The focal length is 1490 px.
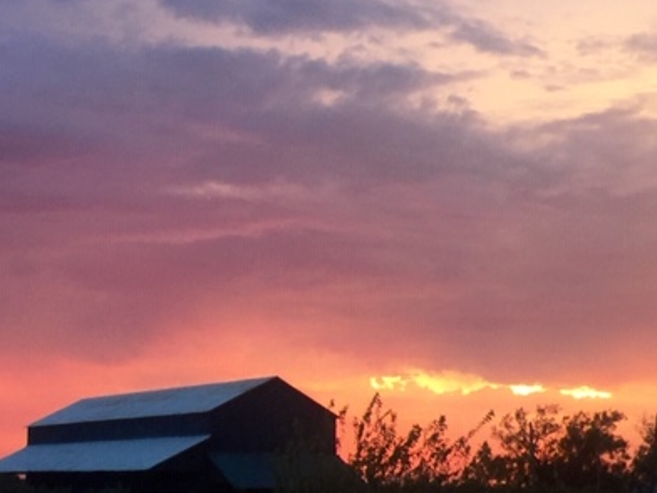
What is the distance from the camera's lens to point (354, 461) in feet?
88.6

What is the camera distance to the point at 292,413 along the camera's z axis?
75.9 meters

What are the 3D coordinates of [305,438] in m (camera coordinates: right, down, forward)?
(-0.43, 3.68, 28.51)

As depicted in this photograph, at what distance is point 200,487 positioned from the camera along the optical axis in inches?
2852

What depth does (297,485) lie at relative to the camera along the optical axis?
27.1 metres

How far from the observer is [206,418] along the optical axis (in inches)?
2879

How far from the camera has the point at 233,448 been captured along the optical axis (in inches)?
2893

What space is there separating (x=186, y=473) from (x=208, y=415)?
317 cm

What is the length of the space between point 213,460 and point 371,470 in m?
46.1

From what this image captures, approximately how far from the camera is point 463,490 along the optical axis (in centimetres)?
2697

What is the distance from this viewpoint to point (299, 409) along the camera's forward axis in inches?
2992

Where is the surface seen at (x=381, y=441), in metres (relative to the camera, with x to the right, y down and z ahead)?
(0.95, 3.51, 26.80)

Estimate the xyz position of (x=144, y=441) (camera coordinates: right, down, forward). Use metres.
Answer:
(-9.64, 10.27, 77.80)

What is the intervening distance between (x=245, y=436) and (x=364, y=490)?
48180mm

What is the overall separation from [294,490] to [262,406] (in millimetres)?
47857

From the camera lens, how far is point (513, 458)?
262 feet
